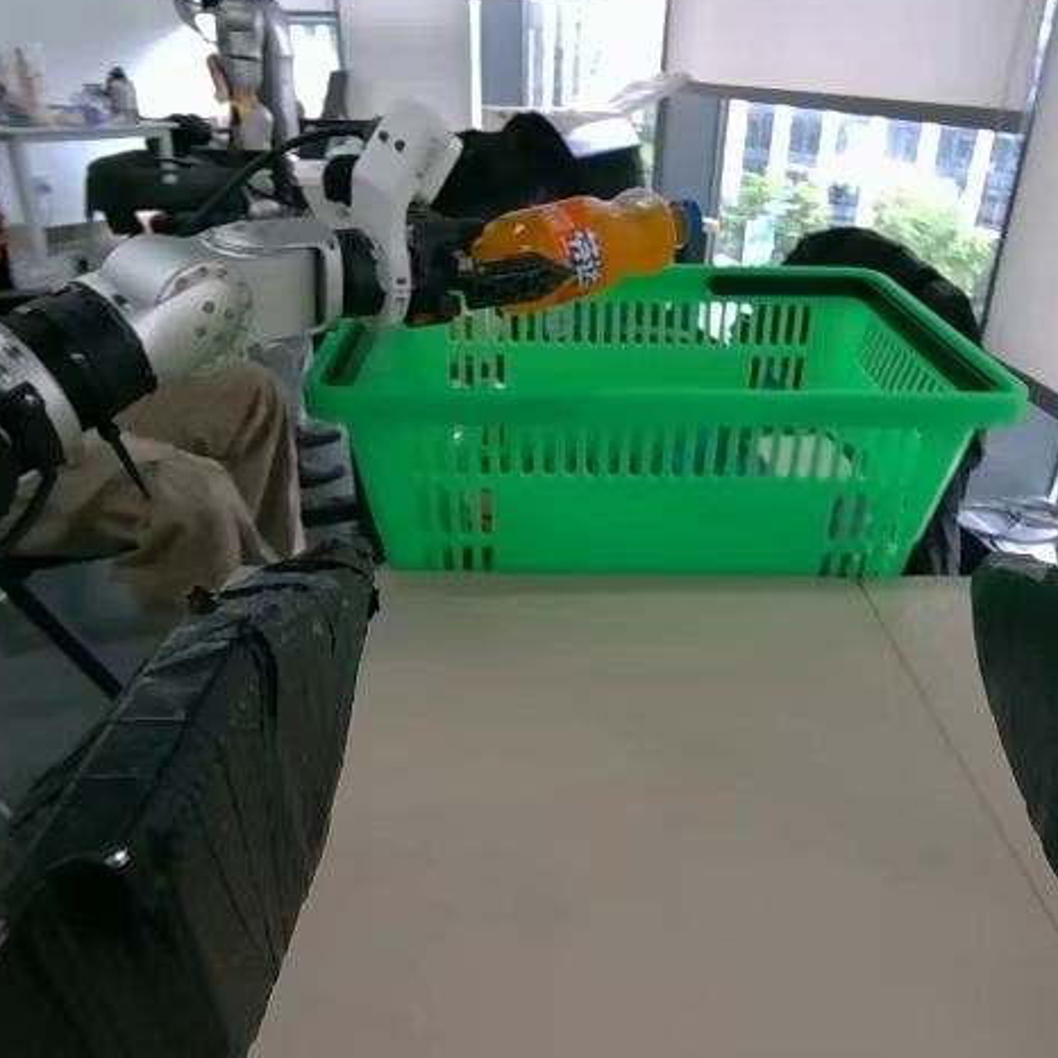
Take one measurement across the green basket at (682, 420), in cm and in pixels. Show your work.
Real span ≈ 39.0 cm
Edge pixels: (320, 416), (1002, 424)
Span in pixels = √((1002 - 320)² + (424 - 416)²) = 682 px
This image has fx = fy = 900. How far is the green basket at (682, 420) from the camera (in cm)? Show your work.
Depth = focal length × real span / span in pixels = 900 × 39.0 / 682 = 51.5 cm
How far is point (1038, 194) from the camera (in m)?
1.002
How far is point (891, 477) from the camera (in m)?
0.544
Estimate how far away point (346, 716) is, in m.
0.094
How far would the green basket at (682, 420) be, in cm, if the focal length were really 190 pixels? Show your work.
Depth = focal length × real span / span in pixels = 190 × 39.0 / 682 = 10.9 cm
